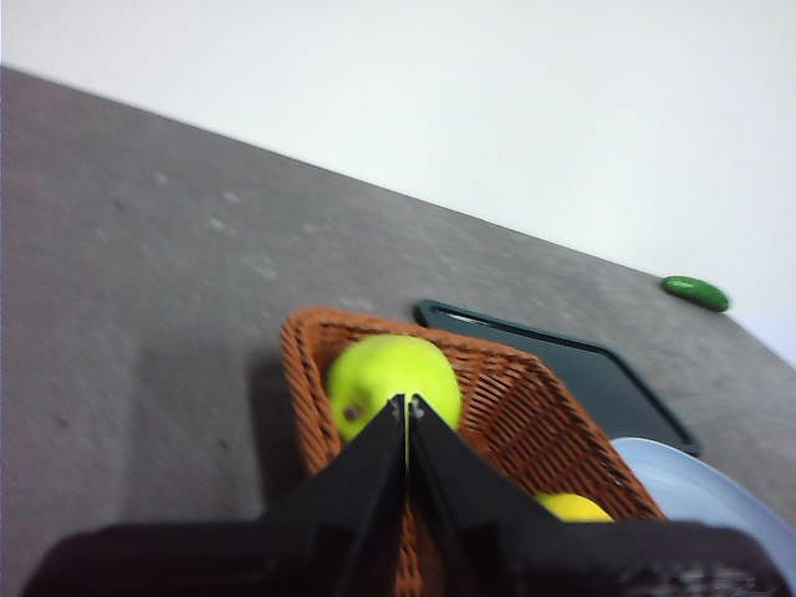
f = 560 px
Considering the green apple @ column 388, row 379 and the lemon @ column 571, row 506, the object closer to the gripper's fingertips is the green apple.
Horizontally, the gripper falls on this side of the basket @ column 522, row 398 in the photo: left
the on-screen vertical direction for getting the lemon @ column 571, row 506 to the basket @ column 522, row 398 is up
